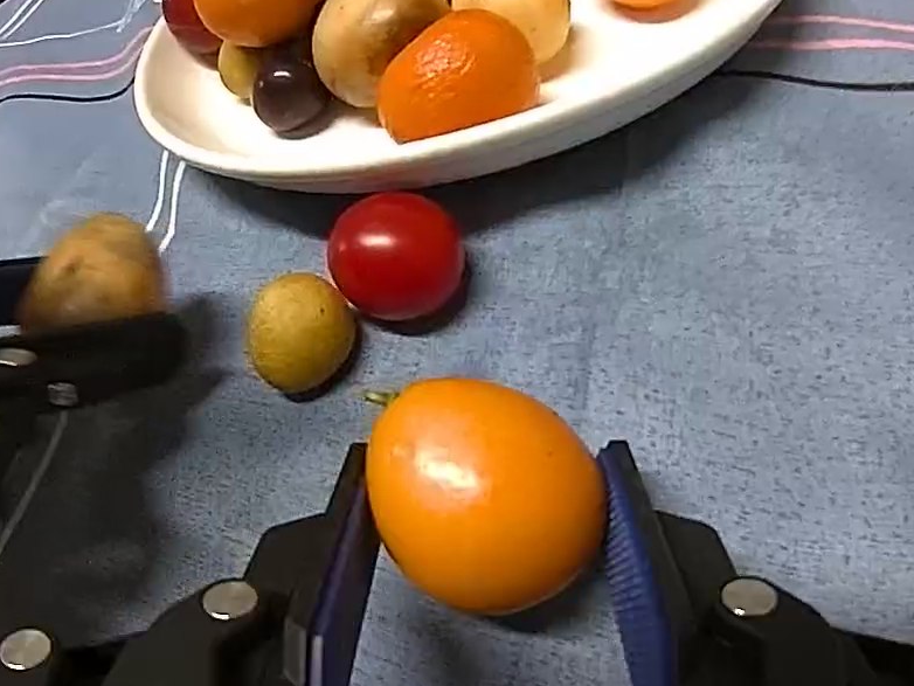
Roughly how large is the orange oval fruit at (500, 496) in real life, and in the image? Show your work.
True span ~ 3.5 cm
Opposite edges: (368, 496), (604, 496)
Apparent span = 604 - 368 = 236 px
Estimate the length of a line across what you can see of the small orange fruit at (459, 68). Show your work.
True span ~ 4.2 cm
Opposite edges: (376, 92), (532, 49)
Apparent span = sqrt((532 - 376)**2 + (92 - 49)**2) = 162 px
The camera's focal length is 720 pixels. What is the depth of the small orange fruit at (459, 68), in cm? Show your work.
Depth = focal length * true span / apparent span = 720 * 4.2 / 162 = 18.7 cm
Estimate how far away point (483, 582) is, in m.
0.10
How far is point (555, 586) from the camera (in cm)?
10.0
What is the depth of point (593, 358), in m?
0.15
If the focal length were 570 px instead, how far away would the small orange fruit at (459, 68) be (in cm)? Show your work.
Depth = focal length * true span / apparent span = 570 * 4.2 / 162 = 14.8 cm
